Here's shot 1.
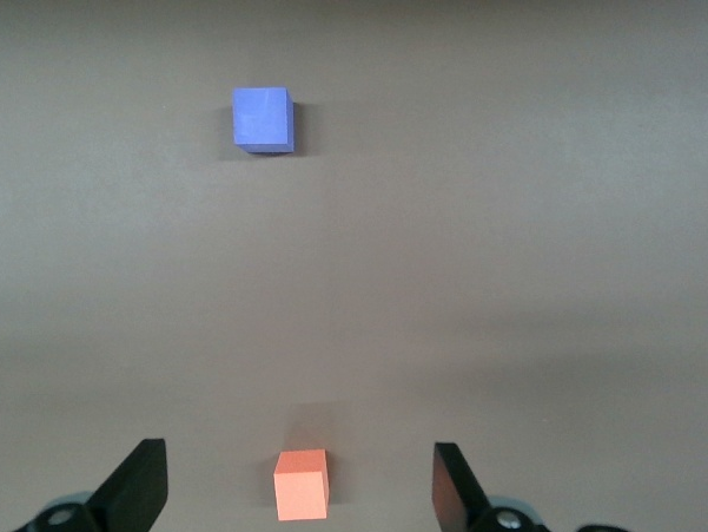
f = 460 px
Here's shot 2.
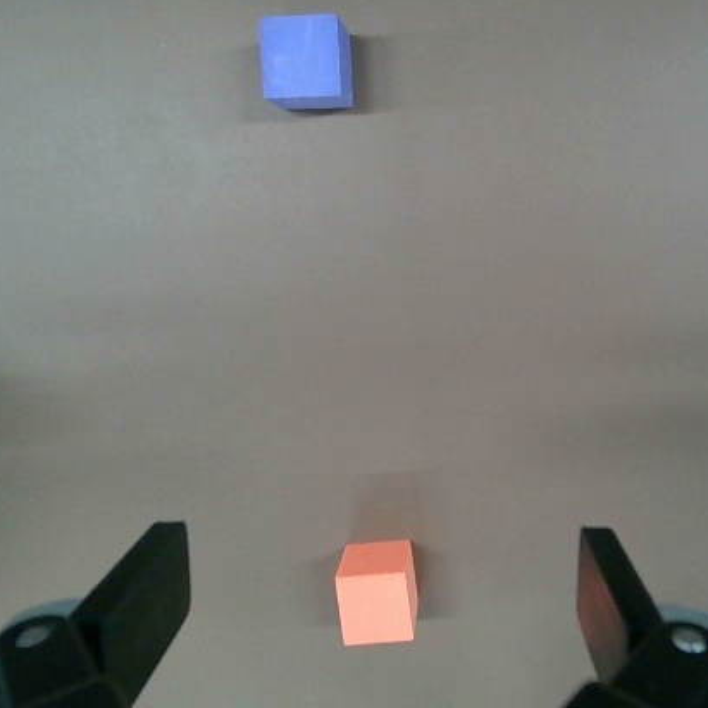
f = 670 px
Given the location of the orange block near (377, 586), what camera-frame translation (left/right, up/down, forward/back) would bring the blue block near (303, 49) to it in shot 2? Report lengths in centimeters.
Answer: 5.0 cm right, 43.3 cm down, 6.4 cm forward
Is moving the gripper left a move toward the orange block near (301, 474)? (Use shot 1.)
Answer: yes
